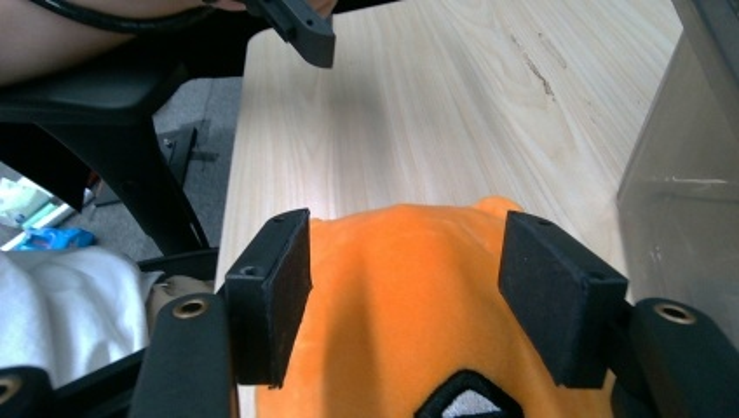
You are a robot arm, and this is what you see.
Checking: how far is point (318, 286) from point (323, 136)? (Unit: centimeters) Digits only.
21.2
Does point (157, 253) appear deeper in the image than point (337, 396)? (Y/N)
Y.
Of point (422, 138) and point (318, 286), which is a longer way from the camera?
point (422, 138)
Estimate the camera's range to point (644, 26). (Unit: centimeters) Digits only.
33.4
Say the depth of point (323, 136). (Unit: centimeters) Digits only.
31.4
